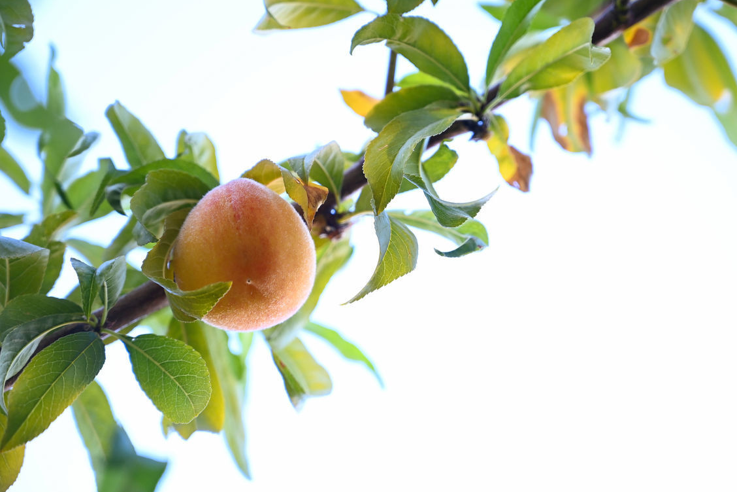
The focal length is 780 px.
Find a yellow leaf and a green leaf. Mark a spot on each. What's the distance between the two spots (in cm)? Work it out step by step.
Yellow leaf: pixel (508, 156), depth ≈ 39.5 cm
Green leaf: pixel (232, 392), depth ≈ 43.7 cm
Difference across the image ≈ 19.5 cm
Depth difference = 43.7 - 39.5 = 4.2 cm
Distance = sqrt(difference across the image^2 + depth difference^2) = sqrt(19.5^2 + 4.2^2) = 19.9 cm
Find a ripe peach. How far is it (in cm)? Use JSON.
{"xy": [245, 255], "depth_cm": 31.1}
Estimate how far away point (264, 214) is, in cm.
31.7
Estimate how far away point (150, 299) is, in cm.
32.3
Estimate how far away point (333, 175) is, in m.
0.353
